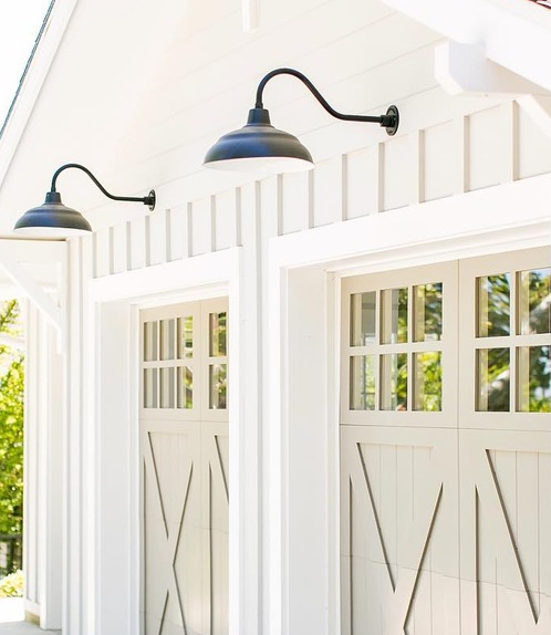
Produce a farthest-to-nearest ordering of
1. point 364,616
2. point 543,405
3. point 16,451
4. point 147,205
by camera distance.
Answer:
point 16,451, point 147,205, point 364,616, point 543,405

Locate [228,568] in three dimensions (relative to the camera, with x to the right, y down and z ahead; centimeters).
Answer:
(-23, 124, 638)

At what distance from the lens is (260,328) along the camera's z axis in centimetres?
580

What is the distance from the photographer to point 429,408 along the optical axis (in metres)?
4.95

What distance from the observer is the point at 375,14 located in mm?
5018

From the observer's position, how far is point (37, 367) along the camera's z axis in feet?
37.3

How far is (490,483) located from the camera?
180 inches

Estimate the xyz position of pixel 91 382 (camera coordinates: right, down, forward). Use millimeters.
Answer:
(-1092, 384, 7680)

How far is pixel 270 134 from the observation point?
4.42 m

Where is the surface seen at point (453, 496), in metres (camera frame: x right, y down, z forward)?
(0.65, 0.66, 4.78)

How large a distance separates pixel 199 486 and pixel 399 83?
2.81m

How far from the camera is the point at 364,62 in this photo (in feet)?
16.7

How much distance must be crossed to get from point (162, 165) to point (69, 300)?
173cm

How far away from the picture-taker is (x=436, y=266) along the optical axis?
492cm

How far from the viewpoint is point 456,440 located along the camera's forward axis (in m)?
4.76

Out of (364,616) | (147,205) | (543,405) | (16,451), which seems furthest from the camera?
(16,451)

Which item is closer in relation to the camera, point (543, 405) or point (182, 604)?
point (543, 405)

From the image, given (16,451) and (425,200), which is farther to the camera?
(16,451)

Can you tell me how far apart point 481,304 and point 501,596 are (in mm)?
1031

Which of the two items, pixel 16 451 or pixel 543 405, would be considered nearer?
pixel 543 405

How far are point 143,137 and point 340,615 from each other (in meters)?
2.98

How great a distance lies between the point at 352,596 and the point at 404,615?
42 cm

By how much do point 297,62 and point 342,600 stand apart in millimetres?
2294
